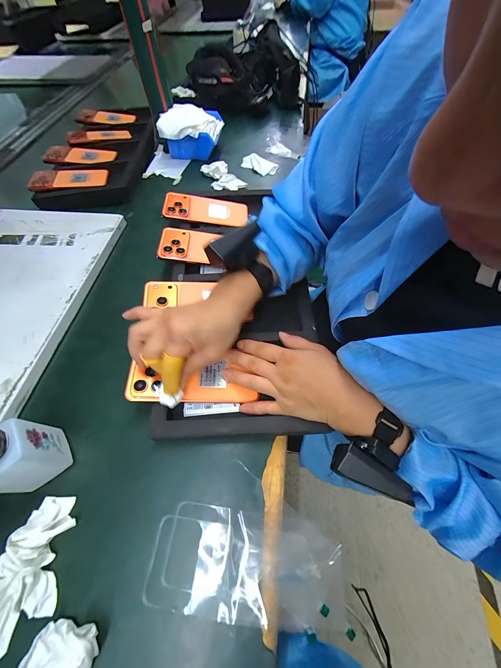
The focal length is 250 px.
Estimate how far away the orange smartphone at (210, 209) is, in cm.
51.0
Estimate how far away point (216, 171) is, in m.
0.605
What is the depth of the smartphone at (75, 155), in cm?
65.3
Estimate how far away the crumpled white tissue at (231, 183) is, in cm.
60.6
